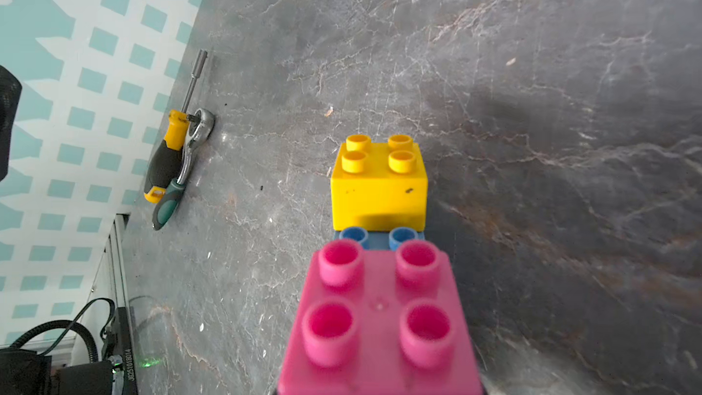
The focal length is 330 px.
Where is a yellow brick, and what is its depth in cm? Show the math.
Position in the image: (380, 176)
Opposite edges: (331, 182), (427, 183)
Span in the image = √((427 - 331)² + (183 - 182)²) = 96 px
Actual span ≈ 3.2 cm
Distance = focal length × actual span / span in the image = 330 × 3.2 / 96 = 11.0 cm
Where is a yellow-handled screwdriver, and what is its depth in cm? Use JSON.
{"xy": [165, 162], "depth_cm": 38.9}
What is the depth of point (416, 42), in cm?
18.1
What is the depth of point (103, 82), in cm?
51.2
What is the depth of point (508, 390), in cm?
12.2
